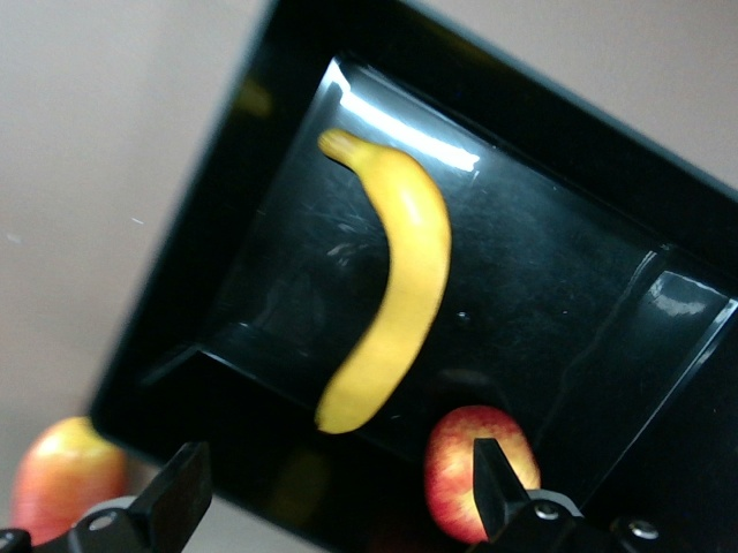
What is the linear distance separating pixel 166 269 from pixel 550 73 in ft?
0.794

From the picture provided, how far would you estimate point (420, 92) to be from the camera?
26.8 centimetres

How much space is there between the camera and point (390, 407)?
0.315m

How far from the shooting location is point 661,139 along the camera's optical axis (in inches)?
10.59

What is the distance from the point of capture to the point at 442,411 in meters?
0.313

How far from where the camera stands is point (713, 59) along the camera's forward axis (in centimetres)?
25.8

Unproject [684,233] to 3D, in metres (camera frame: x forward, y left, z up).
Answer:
(0.248, -0.175, 0.027)

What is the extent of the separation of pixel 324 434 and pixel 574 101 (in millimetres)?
247

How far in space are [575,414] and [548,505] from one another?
0.748ft

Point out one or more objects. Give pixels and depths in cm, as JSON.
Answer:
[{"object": "apple", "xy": [461, 472], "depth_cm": 25.5}, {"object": "box floor", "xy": [554, 289], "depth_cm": 29.1}, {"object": "red-yellow mango", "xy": [65, 472], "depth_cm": 28.7}, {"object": "banana", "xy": [398, 277], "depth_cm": 25.6}]

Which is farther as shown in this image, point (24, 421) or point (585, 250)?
point (24, 421)

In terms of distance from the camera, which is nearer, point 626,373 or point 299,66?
point 299,66

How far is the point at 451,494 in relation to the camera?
0.836 feet

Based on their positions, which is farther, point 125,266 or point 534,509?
point 125,266

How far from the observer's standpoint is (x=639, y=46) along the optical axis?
0.849 feet

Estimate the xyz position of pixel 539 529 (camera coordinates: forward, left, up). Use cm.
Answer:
(9.8, -3.7, -5.5)

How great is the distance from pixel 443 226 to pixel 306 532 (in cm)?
18.0

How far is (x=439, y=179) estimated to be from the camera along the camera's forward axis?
0.280 m
